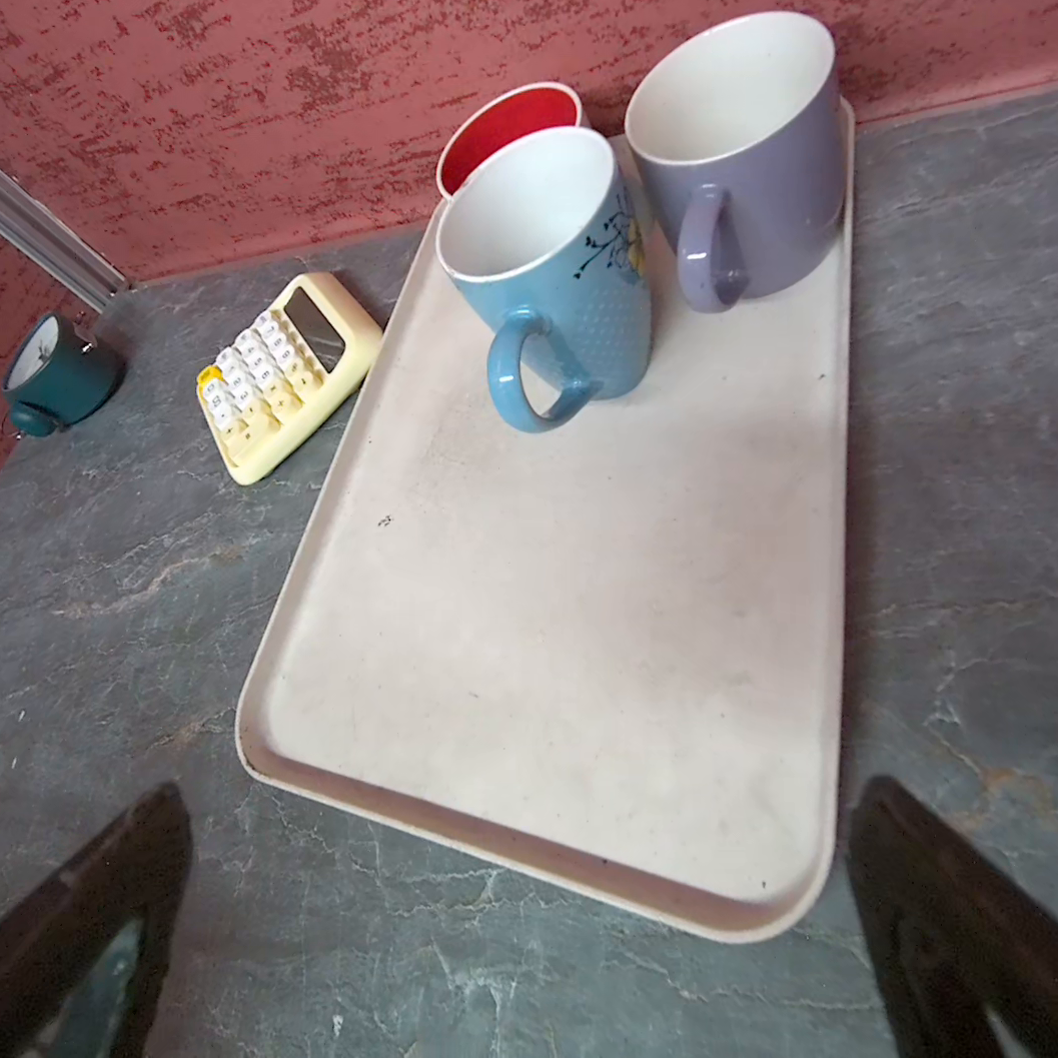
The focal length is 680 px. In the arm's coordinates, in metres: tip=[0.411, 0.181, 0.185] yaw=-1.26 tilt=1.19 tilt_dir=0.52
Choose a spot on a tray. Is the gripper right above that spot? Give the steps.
Tray: pixel (545, 676)
Where the gripper would land: (740, 924)
Offset right in the image ≈ -0.064 m
Offset up in the image ≈ 0.085 m
Image right, in the arm's axes = (cos(yaw), sin(yaw)) = (cos(-1.26), sin(-1.26)) = (0.306, -0.952)
Image up, in the arm's axes = (-sin(yaw), cos(yaw)) = (0.952, 0.306)
Move = offset right × image right + offset up × image up = -0.064 × (0.306, -0.952) + 0.085 × (0.952, 0.306) = (0.061, 0.087) m
Target = tip + move = (0.411, 0.181) + (0.061, 0.087) = (0.472, 0.268) m
Length of the move = √(0.061² + 0.087²) = 0.106 m
Lined up (within 0.02 m)? 0.106 ≥ 0.02, so no
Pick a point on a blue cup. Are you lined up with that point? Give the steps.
Blue cup: pixel (571, 279)
Where the gripper would land: (740, 924)
Offset right in the image ≈ -0.006 m
Offset up in the image ≈ 0.191 m
Image right, in the arm's axes = (cos(yaw), sin(yaw)) = (cos(-1.26), sin(-1.26)) = (0.306, -0.952)
Image up, in the arm's axes = (-sin(yaw), cos(yaw)) = (0.952, 0.306)
Move = offset right × image right + offset up × image up = -0.006 × (0.306, -0.952) + 0.191 × (0.952, 0.306) = (0.180, 0.064) m
Target = tip + move = (0.411, 0.181) + (0.180, 0.064) = (0.591, 0.245) m
Length of the move = √(0.180² + 0.064²) = 0.191 m
Lined up (within 0.02 m)? 0.191 ≥ 0.02, so no
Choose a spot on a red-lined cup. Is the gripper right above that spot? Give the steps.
Red-lined cup: pixel (538, 104)
Where the gripper would land: (740, 924)
Offset right in the image ≈ -0.018 m
Offset up in the image ≈ 0.346 m
Image right, in the arm's axes = (cos(yaw), sin(yaw)) = (cos(-1.26), sin(-1.26)) = (0.306, -0.952)
Image up, in the arm's axes = (-sin(yaw), cos(yaw)) = (0.952, 0.306)
Move = offset right × image right + offset up × image up = -0.018 × (0.306, -0.952) + 0.346 × (0.952, 0.306) = (0.324, 0.123) m
Target = tip + move = (0.411, 0.181) + (0.324, 0.123) = (0.735, 0.304) m
Length of the move = √(0.324² + 0.123²) = 0.347 m
Lined up (within 0.02 m)? 0.347 ≥ 0.02, so no
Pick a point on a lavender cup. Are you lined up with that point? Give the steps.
Lavender cup: pixel (732, 109)
Where the gripper would land: (740, 924)
Offset right in the image ≈ 0.073 m
Offset up in the image ≈ 0.296 m
Image right, in the arm's axes = (cos(yaw), sin(yaw)) = (cos(-1.26), sin(-1.26)) = (0.306, -0.952)
Image up, in the arm's axes = (-sin(yaw), cos(yaw)) = (0.952, 0.306)
Move = offset right × image right + offset up × image up = 0.073 × (0.306, -0.952) + 0.296 × (0.952, 0.306) = (0.304, 0.021) m
Target = tip + move = (0.411, 0.181) + (0.304, 0.021) = (0.715, 0.202) m
Length of the move = √(0.304² + 0.021²) = 0.305 m
Lined up (within 0.02 m)? 0.305 ≥ 0.02, so no
